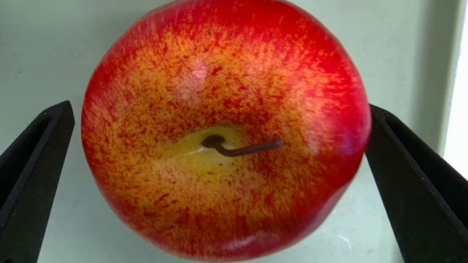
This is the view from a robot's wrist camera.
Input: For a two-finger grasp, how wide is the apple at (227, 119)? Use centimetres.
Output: approximately 6.5 cm
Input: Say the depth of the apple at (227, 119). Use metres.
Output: approximately 0.085 m
